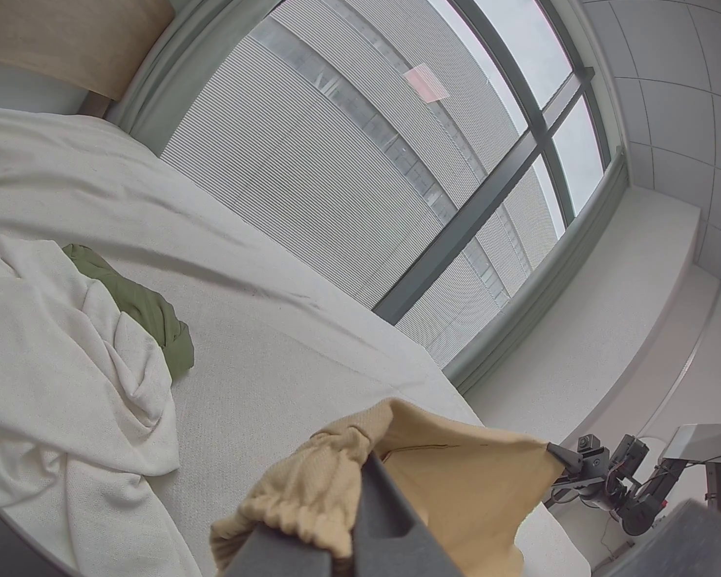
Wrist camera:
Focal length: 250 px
Range to the surface at [433, 166]? [centimetres] Tell me briefly.
Approximately 125.1 cm.
depth from camera for the surface at [193, 265]
[centimetres] Tell me briefly.
Roughly 33.0 cm.
Tell me how far it is between the surface at [237, 419] and the surface at [193, 265]. [centimetres] Tell me briefly.
approx 24.9 cm
Can you tell how far the surface at [555, 311] is from the camera? [centimetres] Tell me briefly.
Close to 178.1 cm.
Q: distance between the surface at [561, 251] and the surface at [410, 385]? [centimetres] Tell me briefly.
Straight line: 178.4 cm.
If I'm looking through this camera, how far away is the surface at [237, 419]? [centimetres] Tell me briefly.
Maybe 19.4 cm.
Looking at this photo, what's the depth of the surface at [561, 251]? [centimetres] Tell me briefly.
Approximately 164.7 cm.
Please tell me the depth of the surface at [138, 261] as seen from the camera. [centimetres] Tell me briefly.
Around 24.1 cm.
